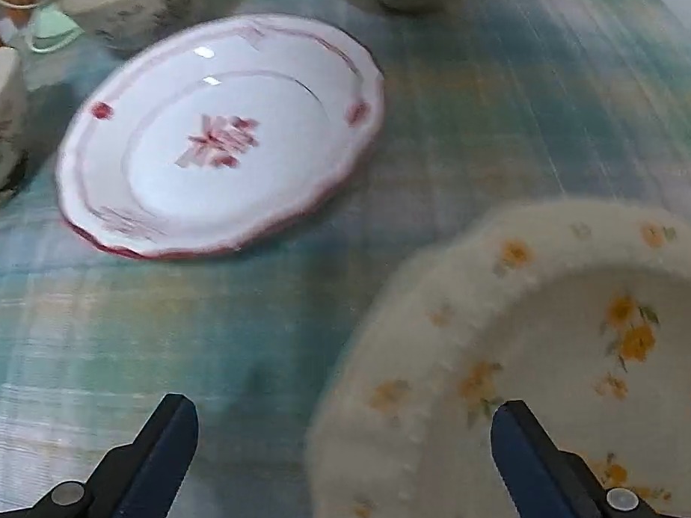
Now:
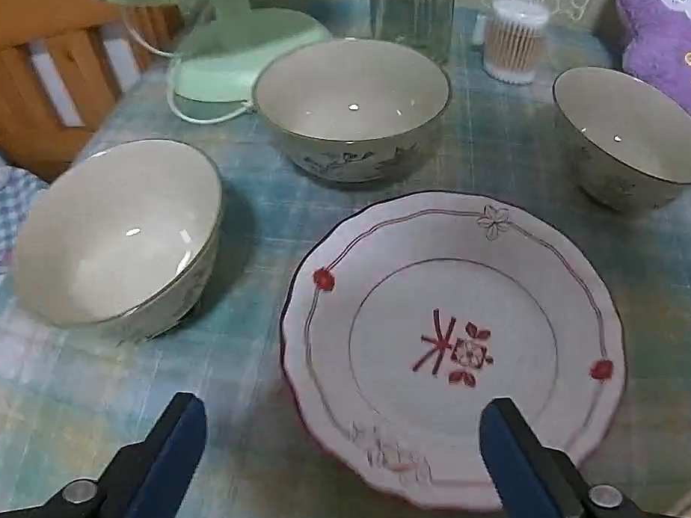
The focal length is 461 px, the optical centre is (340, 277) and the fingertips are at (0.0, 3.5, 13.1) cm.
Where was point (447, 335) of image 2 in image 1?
[213, 131]
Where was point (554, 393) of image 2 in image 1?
[318, 155]
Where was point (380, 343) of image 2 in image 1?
[151, 151]
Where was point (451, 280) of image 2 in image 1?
[222, 90]
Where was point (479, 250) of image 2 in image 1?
[248, 59]
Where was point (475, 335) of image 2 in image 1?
[241, 126]
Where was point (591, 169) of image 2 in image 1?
out of view
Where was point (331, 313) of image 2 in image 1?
[108, 136]
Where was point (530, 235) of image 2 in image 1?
[292, 32]
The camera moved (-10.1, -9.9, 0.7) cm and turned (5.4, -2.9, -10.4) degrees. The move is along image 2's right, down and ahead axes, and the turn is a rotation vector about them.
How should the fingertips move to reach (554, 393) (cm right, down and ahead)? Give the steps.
In image 1: (318, 155)
Lens distortion: too large to triangulate
Depth ≈ 21.2 cm
Right of the camera ≈ 10.9 cm
Down from the camera ≈ 5.9 cm
From the fingertips = (right, down, depth) − fingertips = (10.9, 5.9, 21.2) − (0.0, 3.5, 13.1) = (10.9, 2.4, 8.1) cm
Between the fingers? no
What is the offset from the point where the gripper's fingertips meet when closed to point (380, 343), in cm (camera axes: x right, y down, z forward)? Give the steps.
In image 1: (151, 151)
Lens distortion: too large to triangulate
Depth ≈ 23.9 cm
Right of the camera = (x − centre x) × depth ÷ focal length = (380 − 340) × 23.9 ÷ 461 = 2.1 cm
Down from the camera = (y − centre y) × depth ÷ focal length = (343 − 277) × 23.9 ÷ 461 = 3.4 cm
From the fingertips = (right, down, depth) − fingertips = (2.1, 3.4, 23.9) − (0.0, 3.5, 13.1) = (2.1, -0.1, 10.8) cm
Between the fingers? no
